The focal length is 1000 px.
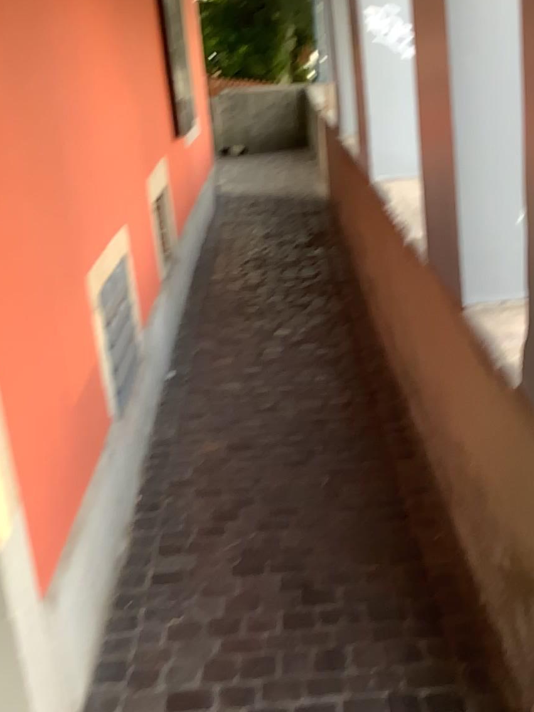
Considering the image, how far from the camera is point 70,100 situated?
10.2ft

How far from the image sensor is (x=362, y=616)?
2.53 meters

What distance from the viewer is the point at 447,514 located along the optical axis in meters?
2.71

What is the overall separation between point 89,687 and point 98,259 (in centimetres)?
154

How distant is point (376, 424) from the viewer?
368 centimetres

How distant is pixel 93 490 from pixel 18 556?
0.79m

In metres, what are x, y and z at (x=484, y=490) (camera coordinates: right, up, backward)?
(0.49, -0.30, -2.21)

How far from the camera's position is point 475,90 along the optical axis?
233 cm

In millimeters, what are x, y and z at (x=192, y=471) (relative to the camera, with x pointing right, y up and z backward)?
(-254, -398, -3439)

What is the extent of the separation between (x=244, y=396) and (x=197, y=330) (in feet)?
3.28

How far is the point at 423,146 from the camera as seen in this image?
2.44 m

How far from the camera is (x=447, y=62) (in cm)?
235

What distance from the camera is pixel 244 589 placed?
2702 millimetres

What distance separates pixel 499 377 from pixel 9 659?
1.13 meters

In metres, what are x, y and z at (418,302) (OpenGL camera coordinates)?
(0.49, 0.17, -3.21)

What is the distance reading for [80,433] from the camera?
279cm
